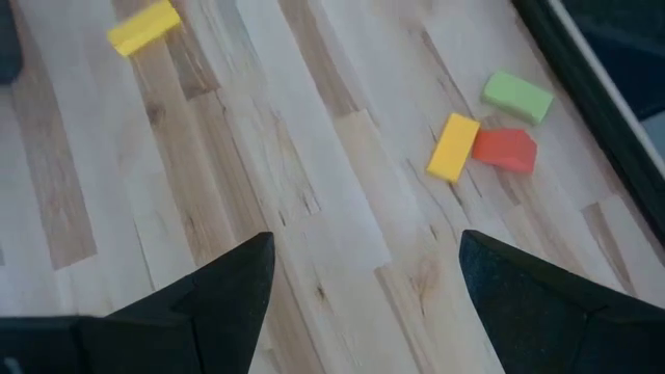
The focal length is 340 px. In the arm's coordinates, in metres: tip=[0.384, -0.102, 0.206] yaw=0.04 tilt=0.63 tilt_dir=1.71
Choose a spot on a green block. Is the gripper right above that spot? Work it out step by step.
Green block: at (519, 96)
Where the gripper would land: (363, 271)
Gap right in the picture: about 0.151 m
Gap up in the picture: about 0.163 m
Picture right, in the arm's axes = (cos(yaw), sin(yaw)) = (cos(0.04), sin(0.04)) = (0.999, 0.040)
Picture up, in the arm's axes = (-sin(yaw), cos(yaw)) = (-0.040, 0.999)
Move = gap right * picture right + gap up * picture up = 0.151 * (0.999, 0.040) + 0.163 * (-0.040, 0.999) = (0.144, 0.169) m
New position = tip + move = (0.384, -0.102) + (0.144, 0.169) = (0.528, 0.067) m
Length of the move = sqrt(0.144^2 + 0.169^2) = 0.222 m
Lined up (within 0.02 m)? 0.222 >= 0.02, so no
